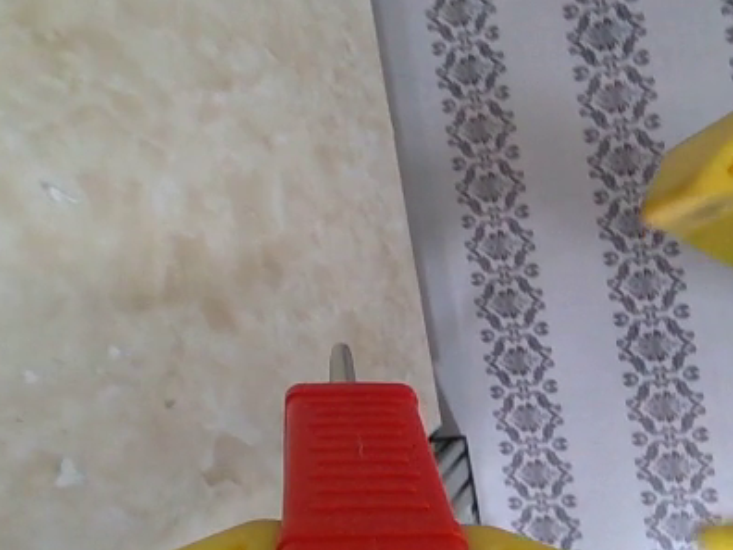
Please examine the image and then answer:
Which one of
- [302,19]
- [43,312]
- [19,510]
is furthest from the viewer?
[302,19]

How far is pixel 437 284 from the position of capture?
765 millimetres

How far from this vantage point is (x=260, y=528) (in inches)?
3.41

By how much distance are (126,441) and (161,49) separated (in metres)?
0.206

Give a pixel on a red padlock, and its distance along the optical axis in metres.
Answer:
[363, 491], 0.084 metres

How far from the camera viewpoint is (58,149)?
311 mm

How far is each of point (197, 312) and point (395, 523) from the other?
31.8 cm

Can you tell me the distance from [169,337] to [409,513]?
11.67 inches

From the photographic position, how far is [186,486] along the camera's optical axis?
351 millimetres

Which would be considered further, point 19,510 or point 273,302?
point 273,302

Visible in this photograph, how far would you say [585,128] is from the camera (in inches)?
27.55

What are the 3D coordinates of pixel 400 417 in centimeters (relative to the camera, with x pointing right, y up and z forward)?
(0.5, -2.0, 10.3)

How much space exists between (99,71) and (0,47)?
0.055 m

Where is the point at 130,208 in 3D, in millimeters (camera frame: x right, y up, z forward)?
(-112, 32, 347)

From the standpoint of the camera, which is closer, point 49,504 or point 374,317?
point 49,504

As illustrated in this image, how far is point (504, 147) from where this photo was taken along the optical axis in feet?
2.396

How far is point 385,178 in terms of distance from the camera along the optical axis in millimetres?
671

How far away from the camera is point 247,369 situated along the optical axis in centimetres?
41.7
